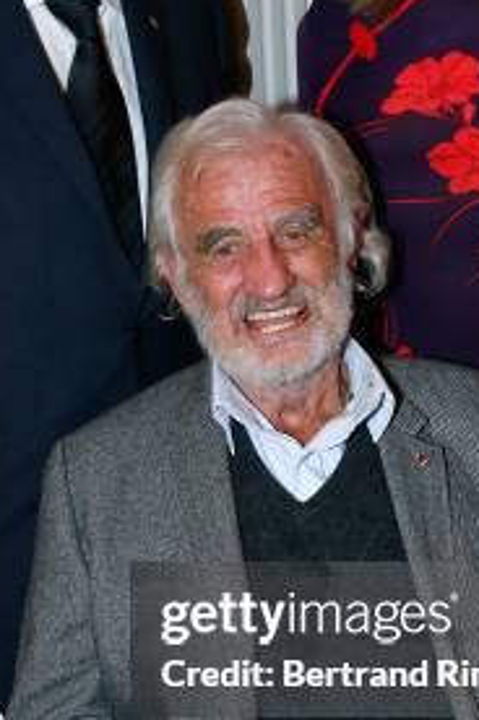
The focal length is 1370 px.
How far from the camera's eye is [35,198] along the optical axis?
1.70 metres

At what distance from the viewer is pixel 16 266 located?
1.70m

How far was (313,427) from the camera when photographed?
1.61 meters

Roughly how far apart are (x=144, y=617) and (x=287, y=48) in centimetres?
110

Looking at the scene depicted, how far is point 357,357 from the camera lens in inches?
63.7

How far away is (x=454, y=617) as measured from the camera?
1.50 metres

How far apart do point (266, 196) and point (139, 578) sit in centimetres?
46

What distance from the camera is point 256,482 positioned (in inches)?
60.8

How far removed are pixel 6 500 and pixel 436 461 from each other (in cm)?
57

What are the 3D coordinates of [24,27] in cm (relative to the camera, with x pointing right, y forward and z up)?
(-27, 171, 41)

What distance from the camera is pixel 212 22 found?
2057mm

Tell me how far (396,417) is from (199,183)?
0.36 metres

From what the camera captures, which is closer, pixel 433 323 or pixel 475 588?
pixel 475 588

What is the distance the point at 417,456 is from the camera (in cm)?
155

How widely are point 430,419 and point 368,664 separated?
0.29 metres

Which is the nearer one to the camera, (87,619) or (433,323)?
(87,619)

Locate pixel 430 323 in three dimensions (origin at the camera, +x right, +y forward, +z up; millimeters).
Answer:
(257, 1836, 49)

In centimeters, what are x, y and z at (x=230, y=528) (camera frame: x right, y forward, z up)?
(-1, 149, -18)

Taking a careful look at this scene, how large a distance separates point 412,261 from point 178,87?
0.42 meters

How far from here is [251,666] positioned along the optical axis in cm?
147
